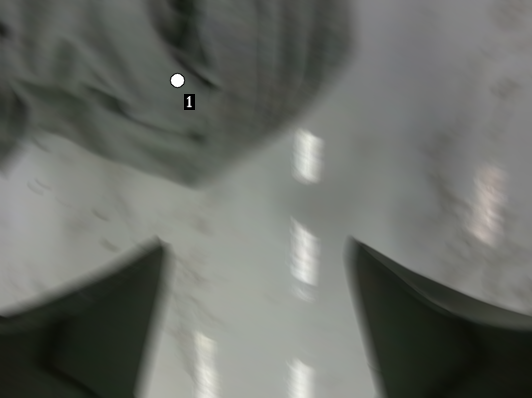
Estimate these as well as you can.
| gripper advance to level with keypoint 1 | 2.9 inches |
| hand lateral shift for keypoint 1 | 1.5 inches left |
